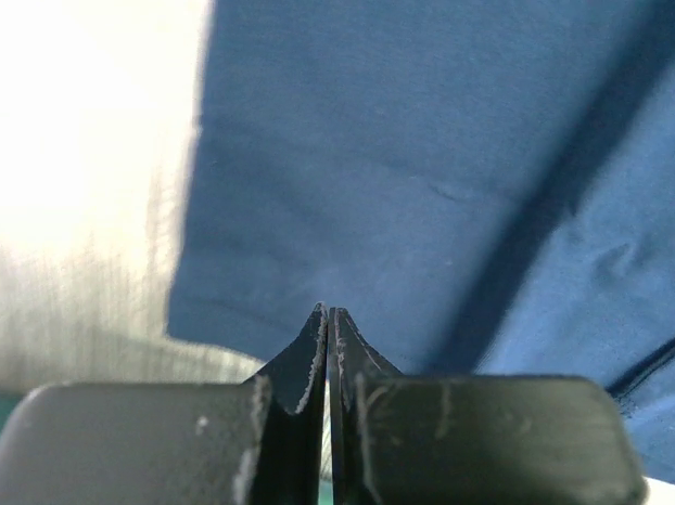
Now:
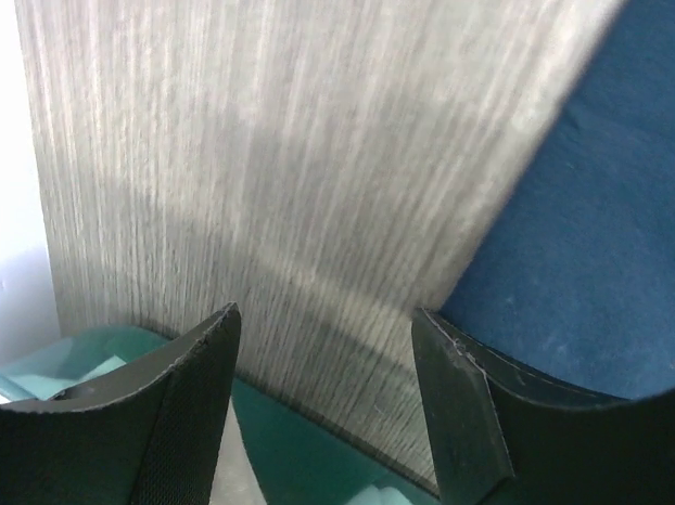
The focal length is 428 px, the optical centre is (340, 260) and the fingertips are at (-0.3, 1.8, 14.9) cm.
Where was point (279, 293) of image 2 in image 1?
[44, 314]
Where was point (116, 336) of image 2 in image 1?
out of view
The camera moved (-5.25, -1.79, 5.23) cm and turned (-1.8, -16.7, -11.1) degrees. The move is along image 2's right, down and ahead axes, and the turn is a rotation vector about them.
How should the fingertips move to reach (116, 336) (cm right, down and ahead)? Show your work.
Same point in image 1: out of view, so can't triangulate
Estimated depth ~ 20.5 cm
Right of the camera ~ -10.9 cm
Down from the camera ~ 3.7 cm
From the fingertips = (right, down, depth) - fingertips = (-10.9, 3.7, 20.5) - (-0.3, 1.8, 14.9) = (-10.6, 1.9, 5.6) cm
Between the fingers? no
